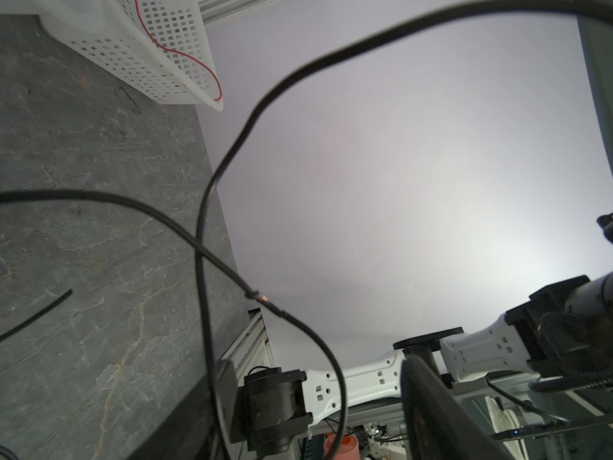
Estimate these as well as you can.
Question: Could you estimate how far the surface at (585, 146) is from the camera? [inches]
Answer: Roughly 23.7 in.

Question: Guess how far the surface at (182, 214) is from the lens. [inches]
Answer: Maybe 18.0 in.

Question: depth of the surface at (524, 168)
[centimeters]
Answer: It's 61.8 cm away.

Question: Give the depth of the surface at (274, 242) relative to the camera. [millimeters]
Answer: Its depth is about 685 mm.

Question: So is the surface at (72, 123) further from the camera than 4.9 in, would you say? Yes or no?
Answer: yes

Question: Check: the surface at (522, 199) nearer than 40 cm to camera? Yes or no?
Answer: no

